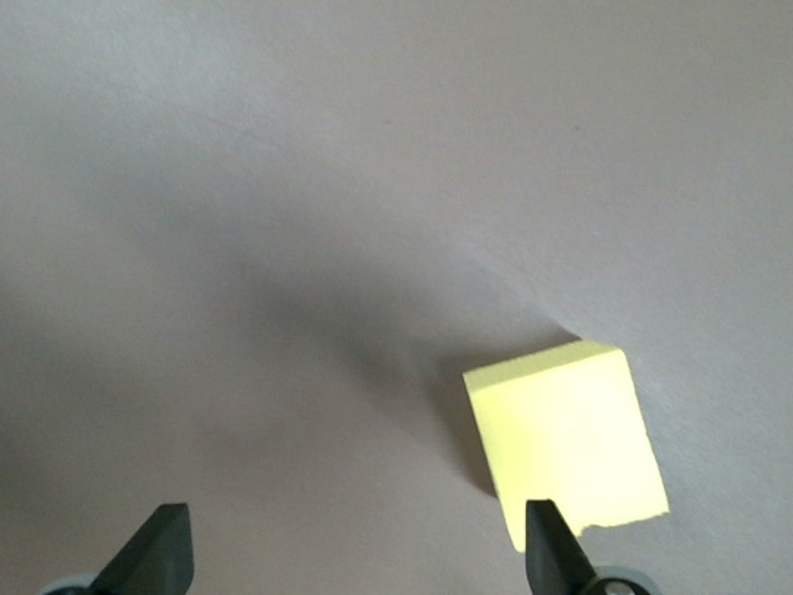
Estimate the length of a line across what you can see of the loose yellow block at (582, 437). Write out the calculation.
Physical span ≈ 6.0 cm
Opposite edges: (487, 465), (643, 421)
Span in pixels = √((643 − 487)² + (465 − 421)²) = 162 px
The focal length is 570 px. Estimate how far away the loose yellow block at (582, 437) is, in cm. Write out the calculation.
Distance from the camera = focal length × physical span / span in pixels = 570 × 6.0 / 162 = 21.1 cm
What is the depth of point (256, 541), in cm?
27.7
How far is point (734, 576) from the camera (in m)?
0.256
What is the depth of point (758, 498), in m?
0.256
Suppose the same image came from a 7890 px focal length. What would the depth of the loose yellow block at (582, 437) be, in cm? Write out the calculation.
Distance from the camera = focal length × physical span / span in pixels = 7890 × 6.0 / 162 = 292.2 cm
